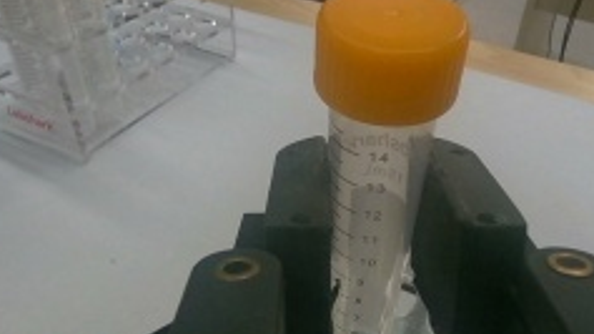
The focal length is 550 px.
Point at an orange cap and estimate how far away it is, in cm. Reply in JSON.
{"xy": [394, 26], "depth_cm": 6.3}
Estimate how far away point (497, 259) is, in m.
0.075
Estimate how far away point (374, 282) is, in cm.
9.5
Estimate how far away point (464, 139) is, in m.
0.347
